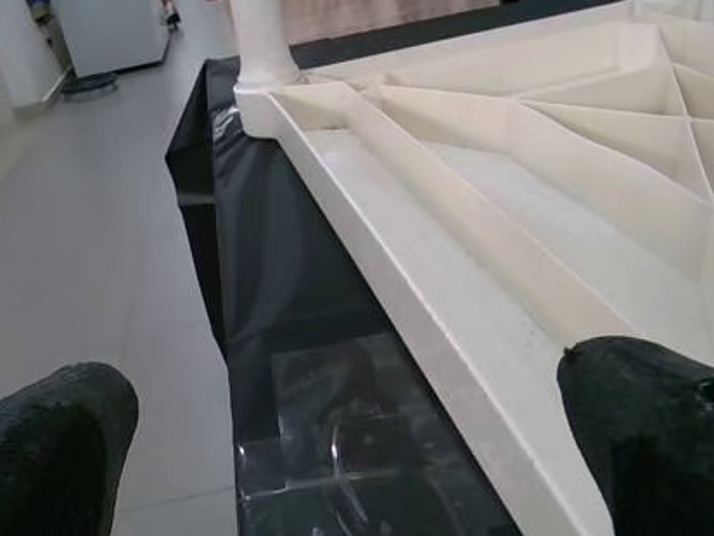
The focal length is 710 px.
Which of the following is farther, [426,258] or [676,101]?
[676,101]

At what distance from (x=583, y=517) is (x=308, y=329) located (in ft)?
0.52

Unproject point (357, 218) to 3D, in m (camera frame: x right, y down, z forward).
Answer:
(0.000, -0.022, 0.331)

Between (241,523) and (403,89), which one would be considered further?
(403,89)

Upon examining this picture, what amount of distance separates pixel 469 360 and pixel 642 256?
0.12 metres

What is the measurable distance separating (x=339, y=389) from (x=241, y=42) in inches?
13.64

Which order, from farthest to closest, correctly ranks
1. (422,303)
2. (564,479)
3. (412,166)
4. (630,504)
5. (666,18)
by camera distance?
(666,18), (412,166), (422,303), (564,479), (630,504)

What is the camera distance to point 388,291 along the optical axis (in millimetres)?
301

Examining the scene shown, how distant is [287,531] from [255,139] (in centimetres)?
37.7

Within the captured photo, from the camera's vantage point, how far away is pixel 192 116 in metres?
0.81

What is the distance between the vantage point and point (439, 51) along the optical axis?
54.4cm

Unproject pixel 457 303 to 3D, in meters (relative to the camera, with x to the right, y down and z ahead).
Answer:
(0.041, 0.015, 0.297)

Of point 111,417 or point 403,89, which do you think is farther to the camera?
point 403,89

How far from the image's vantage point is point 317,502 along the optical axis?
22.1 centimetres

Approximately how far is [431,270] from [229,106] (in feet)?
1.22

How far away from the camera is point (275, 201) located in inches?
17.09

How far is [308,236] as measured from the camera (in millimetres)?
386

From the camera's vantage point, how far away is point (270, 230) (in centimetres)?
40.0

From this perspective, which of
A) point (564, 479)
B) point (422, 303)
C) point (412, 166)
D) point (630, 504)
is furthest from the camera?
point (412, 166)

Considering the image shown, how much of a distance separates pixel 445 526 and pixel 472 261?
5.64 inches

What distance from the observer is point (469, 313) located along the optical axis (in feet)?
0.95

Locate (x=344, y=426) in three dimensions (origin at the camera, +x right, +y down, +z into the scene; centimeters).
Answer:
(-0.4, 5.7, 25.3)

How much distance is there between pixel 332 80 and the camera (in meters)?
0.53
